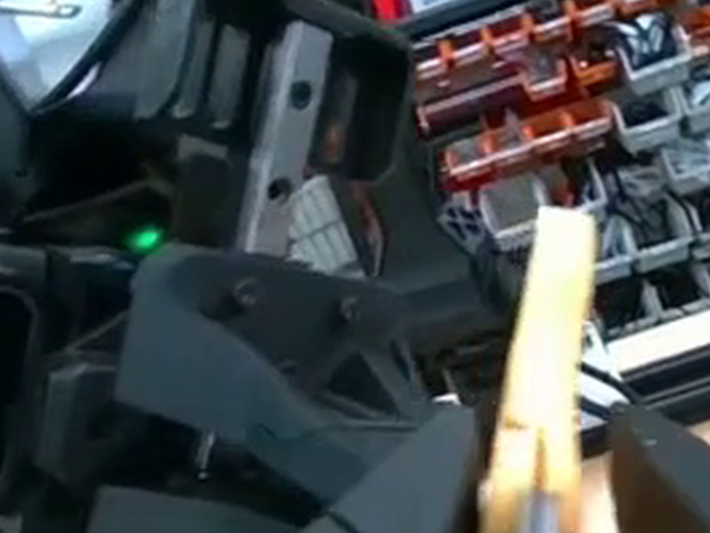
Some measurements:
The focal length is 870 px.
the spot at pixel (518, 421) range from camera - 9 centimetres
the spot at pixel (263, 14) distance from viewpoint - 18 centimetres
3D dist the spot at pixel (673, 432) to the spot at pixel (263, 14) - 12 centimetres
z offset the spot at pixel (679, 87) from the spot at pixel (673, 432) - 189 centimetres
